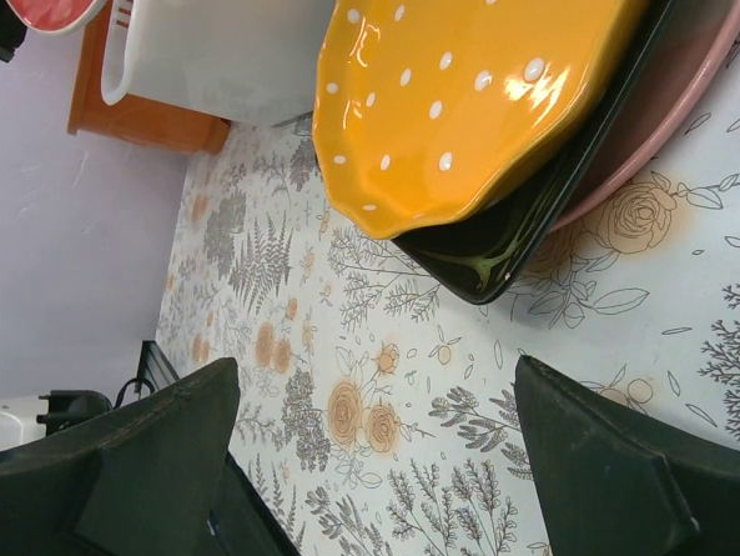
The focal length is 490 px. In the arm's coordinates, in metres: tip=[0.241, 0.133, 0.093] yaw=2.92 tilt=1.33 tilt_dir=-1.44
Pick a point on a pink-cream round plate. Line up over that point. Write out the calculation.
Pink-cream round plate: pixel (706, 25)
Where the gripper would land: (543, 386)
Error right in the image: about 0.082 m
Error up in the image: about 0.106 m
Image right, in the arm's axes = (cos(yaw), sin(yaw)) = (cos(2.92), sin(2.92)) = (-0.976, 0.220)
Image up, in the arm's axes = (-sin(yaw), cos(yaw)) = (-0.220, -0.976)
Move = error right * image right + error up * image up = 0.082 * (-0.976, 0.220) + 0.106 * (-0.220, -0.976) = (-0.103, -0.085) m
Target = tip + move = (0.241, 0.133) + (-0.103, -0.085) = (0.138, 0.048) m
Length of the move = sqrt((-0.103)^2 + (-0.085)^2) = 0.134 m
Lined up to begin with (within 0.02 m)? 0.134 >= 0.02, so no
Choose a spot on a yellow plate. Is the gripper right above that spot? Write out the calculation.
Yellow plate: pixel (448, 99)
Where the gripper would land: (543, 386)
Error right in the image: about -0.006 m
Error up in the image: about 0.121 m
Image right, in the arm's axes = (cos(yaw), sin(yaw)) = (cos(2.92), sin(2.92)) = (-0.976, 0.220)
Image up, in the arm's axes = (-sin(yaw), cos(yaw)) = (-0.220, -0.976)
Move = error right * image right + error up * image up = -0.006 * (-0.976, 0.220) + 0.121 * (-0.220, -0.976) = (-0.021, -0.119) m
Target = tip + move = (0.241, 0.133) + (-0.021, -0.119) = (0.220, 0.014) m
Length of the move = sqrt((-0.021)^2 + (-0.119)^2) = 0.121 m
Lined up (within 0.02 m)? 0.121 >= 0.02, so no
